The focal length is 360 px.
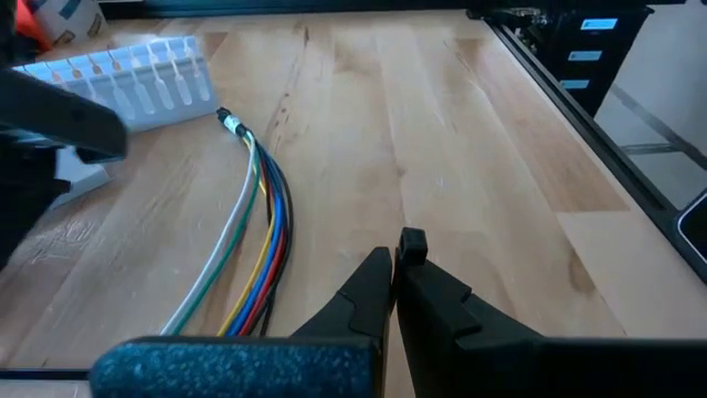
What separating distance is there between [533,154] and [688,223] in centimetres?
9.5

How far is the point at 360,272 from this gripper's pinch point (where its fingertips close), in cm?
2.6

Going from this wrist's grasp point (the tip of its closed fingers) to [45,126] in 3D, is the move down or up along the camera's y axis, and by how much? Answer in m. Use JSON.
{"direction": "up", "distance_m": 0.046}

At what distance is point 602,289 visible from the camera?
17.3 cm

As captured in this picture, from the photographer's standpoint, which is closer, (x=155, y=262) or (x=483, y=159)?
(x=155, y=262)

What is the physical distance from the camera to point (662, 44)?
1886mm

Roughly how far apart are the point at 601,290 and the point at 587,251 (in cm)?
2.4

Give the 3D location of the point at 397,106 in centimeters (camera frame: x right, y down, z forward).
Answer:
(3.4, -8.1, 30.2)

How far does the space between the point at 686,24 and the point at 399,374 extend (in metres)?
2.485

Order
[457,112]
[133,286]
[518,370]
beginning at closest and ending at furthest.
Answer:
[518,370]
[133,286]
[457,112]

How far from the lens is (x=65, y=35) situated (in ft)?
1.362

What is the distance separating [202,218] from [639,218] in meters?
0.255

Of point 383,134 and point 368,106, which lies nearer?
point 383,134

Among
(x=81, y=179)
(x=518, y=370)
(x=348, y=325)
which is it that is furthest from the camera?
(x=81, y=179)

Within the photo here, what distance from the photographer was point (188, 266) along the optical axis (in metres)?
0.186

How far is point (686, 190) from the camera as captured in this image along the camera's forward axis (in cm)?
153.9

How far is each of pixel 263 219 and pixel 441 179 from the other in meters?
0.115

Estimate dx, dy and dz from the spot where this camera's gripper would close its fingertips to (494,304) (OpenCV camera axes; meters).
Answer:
(0.055, 0.029, 0.058)

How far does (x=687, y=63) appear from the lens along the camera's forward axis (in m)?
1.764

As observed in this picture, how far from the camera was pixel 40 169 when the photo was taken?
15.7cm

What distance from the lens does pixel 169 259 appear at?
0.622ft

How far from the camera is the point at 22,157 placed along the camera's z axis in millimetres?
151

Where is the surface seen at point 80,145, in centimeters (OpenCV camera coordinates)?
(-10.8, -2.2, 13.8)

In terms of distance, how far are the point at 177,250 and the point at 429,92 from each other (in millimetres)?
240

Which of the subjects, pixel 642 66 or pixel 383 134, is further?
pixel 642 66

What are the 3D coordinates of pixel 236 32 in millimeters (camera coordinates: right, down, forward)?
(-148, -211, 441)

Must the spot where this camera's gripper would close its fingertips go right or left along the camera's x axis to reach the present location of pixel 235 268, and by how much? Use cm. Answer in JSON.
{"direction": "left", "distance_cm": 7.2}
